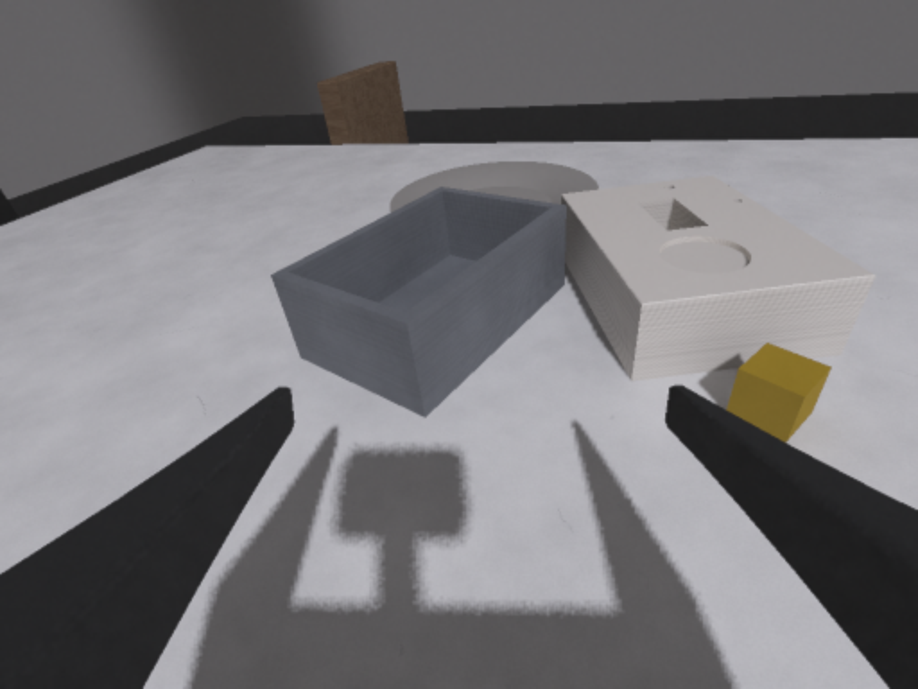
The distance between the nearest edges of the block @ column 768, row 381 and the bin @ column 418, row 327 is 11cm.
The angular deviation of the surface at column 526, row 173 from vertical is 73°.
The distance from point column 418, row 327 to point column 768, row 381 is 14cm.
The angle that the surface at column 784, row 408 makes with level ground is 90°.
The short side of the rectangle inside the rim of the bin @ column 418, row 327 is 8cm.
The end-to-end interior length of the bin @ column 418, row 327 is 13cm.
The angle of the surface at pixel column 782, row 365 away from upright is 90°.
